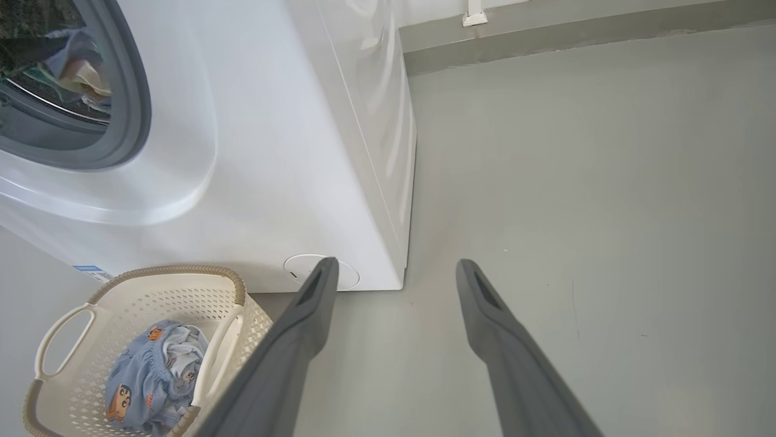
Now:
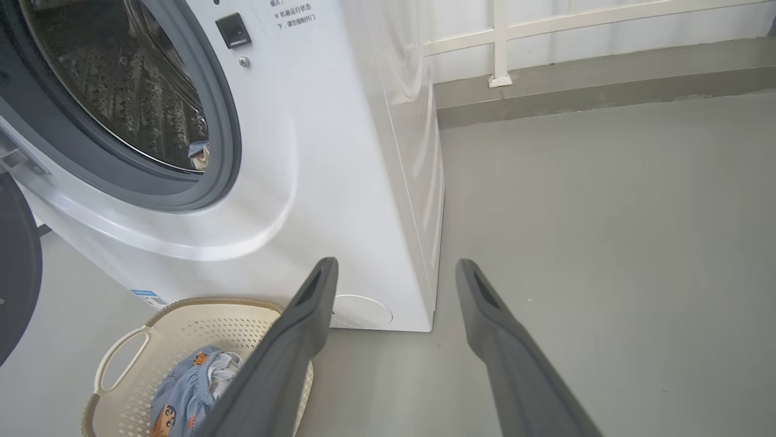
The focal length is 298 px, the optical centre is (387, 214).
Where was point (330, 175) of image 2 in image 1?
[254, 107]
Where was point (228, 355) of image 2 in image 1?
[186, 329]
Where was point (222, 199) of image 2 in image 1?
[137, 155]
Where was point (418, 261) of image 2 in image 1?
[380, 214]
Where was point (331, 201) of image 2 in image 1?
[263, 143]
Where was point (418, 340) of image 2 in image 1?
[389, 298]
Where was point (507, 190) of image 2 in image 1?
[481, 137]
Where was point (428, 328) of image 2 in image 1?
[398, 285]
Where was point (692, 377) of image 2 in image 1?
[670, 321]
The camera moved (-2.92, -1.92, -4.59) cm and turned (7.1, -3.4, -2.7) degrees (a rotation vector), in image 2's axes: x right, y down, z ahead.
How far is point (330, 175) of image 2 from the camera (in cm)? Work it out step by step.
In image 1: (254, 107)
Lens distortion: small
Without the rotation = (254, 107) rotated by (-7.1, 3.4, 2.7) degrees = (283, 144)
Shift in x = 283 - 330 = -47 px
Pixels from centre = 283 - 387 = -104 px
Depth = (focal length · move right - pixels from centre · move ahead) / shift = (298 · (-2.92) - (-104) · (-4.59)) / (-47) = (-870.16 - 477.36) / (-47) = -1347.52 / (-47) = 28.7 cm
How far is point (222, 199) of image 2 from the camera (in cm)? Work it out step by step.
In image 1: (137, 155)
Lens distortion: small
Without the rotation = (137, 155) rotated by (-7.1, 3.4, 2.7) degrees = (172, 184)
Shift in x = 172 - 222 = -50 px
Pixels from centre = 172 - 387 = -215 px
Depth = (focal length · move right - pixels from centre · move ahead) / shift = (298 · (-2.92) - (-215) · (-4.59)) / (-50) = (-870.16 - 986.85) / (-50) = -1857.01 / (-50) = 37.1 cm
